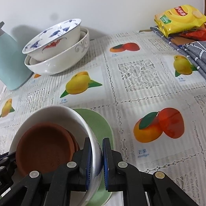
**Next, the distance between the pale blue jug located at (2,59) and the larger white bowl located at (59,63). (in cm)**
20.1

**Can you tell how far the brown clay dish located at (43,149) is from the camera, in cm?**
11.8

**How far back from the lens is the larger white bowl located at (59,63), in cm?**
24.6

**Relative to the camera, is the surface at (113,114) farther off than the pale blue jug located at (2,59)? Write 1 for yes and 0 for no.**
0

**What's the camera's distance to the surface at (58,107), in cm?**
13.0

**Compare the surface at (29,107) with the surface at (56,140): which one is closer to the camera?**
surface at (56,140)

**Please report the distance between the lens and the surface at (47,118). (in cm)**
13.5

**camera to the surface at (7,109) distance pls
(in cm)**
27.7

